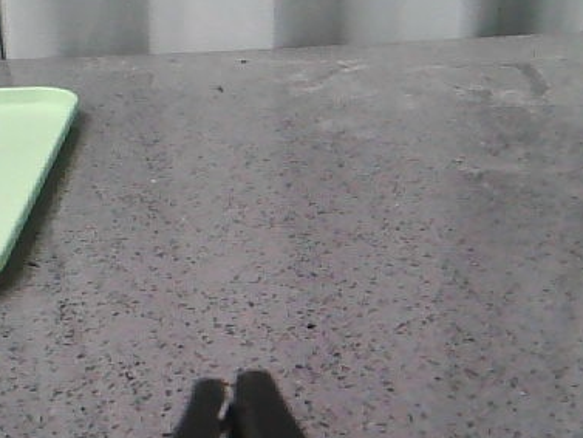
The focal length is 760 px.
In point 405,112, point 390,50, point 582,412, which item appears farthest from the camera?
point 390,50

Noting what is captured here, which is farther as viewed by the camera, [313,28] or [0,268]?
[313,28]

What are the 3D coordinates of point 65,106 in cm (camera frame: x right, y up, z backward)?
(-14.8, 7.4, -49.2)

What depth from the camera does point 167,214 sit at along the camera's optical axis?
365mm

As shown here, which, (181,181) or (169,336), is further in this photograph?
(181,181)

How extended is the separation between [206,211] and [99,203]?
0.183 feet

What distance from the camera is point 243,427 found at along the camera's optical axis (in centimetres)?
9.4

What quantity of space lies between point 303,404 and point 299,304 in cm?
5.8

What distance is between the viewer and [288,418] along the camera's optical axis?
0.10 meters

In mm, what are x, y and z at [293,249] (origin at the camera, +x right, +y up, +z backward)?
(1, -13, -332)

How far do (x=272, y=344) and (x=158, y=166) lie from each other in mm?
180

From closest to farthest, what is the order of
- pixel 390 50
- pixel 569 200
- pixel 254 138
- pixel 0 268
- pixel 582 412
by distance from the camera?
1. pixel 582 412
2. pixel 0 268
3. pixel 569 200
4. pixel 254 138
5. pixel 390 50

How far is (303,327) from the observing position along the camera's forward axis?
28.0 centimetres

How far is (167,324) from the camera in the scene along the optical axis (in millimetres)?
280

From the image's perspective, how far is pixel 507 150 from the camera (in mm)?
435

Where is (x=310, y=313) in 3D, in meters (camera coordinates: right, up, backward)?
(0.007, -0.036, -0.289)

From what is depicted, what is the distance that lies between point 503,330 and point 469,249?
61 millimetres

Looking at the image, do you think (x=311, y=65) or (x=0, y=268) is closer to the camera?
(x=0, y=268)

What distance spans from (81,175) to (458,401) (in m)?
0.25

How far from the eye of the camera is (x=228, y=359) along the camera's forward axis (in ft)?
0.86

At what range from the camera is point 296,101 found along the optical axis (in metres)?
0.53

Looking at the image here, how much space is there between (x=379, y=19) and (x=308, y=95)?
17.2 centimetres

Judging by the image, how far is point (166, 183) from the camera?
39.8 cm
